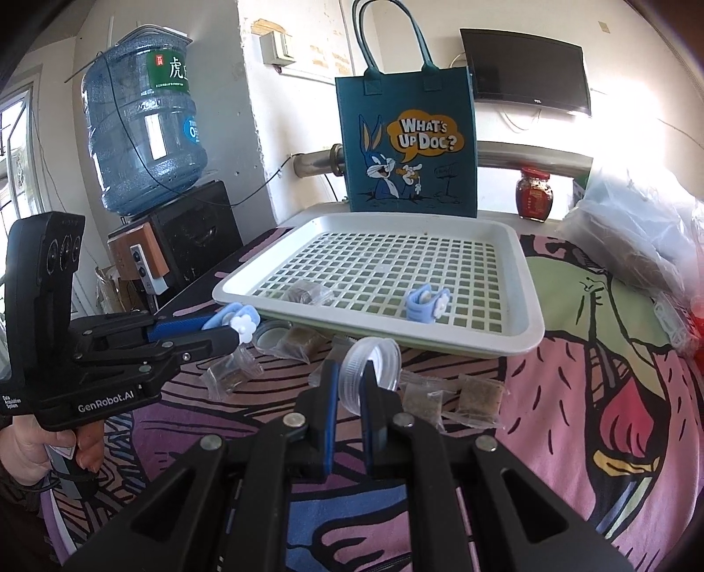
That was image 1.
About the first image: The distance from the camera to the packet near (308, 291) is 24.9 cm.
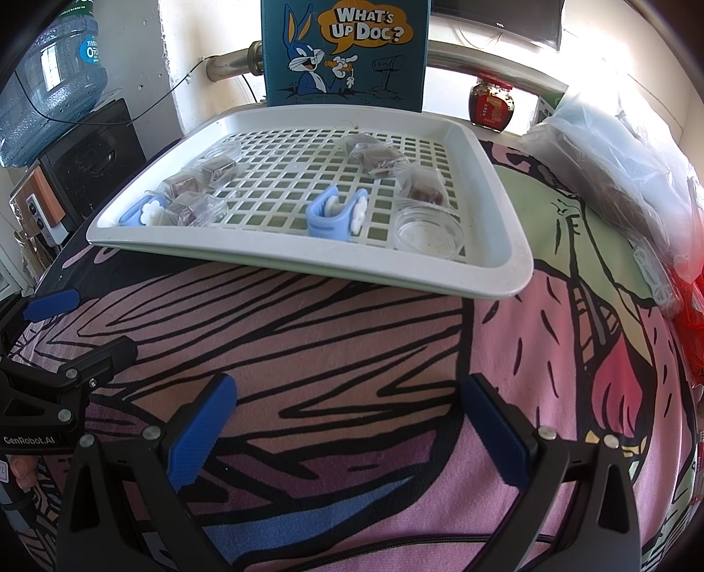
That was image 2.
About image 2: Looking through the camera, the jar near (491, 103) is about 31.5 cm away.
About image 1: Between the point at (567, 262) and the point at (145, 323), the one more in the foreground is the point at (145, 323).
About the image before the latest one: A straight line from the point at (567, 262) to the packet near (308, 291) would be 34.3 cm long.
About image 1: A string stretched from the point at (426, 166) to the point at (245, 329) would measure 43.4 cm.
